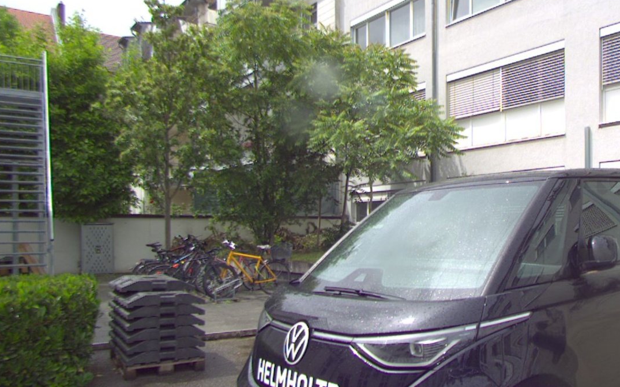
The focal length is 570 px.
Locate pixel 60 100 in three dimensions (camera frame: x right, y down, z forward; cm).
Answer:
(-705, -255, 1811)

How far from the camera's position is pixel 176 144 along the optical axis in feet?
47.0

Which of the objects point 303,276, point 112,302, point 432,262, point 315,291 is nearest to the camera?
point 315,291

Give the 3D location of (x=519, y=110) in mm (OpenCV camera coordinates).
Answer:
(5721, -2179, 15054)

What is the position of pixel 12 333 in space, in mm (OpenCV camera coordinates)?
(-2520, 1176, 5336)

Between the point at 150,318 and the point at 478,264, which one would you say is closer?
the point at 478,264

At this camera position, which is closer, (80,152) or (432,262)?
(432,262)

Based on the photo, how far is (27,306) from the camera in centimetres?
541

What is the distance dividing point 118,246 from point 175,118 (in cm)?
563

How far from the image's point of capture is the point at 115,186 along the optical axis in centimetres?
1824

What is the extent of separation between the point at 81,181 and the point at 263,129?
5832 mm

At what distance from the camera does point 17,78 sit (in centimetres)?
1777

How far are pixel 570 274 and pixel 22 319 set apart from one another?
4.67m

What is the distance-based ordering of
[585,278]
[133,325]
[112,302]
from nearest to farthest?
[585,278], [133,325], [112,302]

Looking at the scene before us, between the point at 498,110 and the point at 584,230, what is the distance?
44.6 feet

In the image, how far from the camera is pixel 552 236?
5147 millimetres

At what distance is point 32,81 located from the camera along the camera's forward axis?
58.3 ft

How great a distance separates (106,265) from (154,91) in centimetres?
654

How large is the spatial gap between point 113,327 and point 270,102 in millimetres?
9457

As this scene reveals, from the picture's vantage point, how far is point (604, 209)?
374cm

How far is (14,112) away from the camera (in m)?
14.4

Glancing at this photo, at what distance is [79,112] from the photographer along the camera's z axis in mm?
18323

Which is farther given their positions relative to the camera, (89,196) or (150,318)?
(89,196)
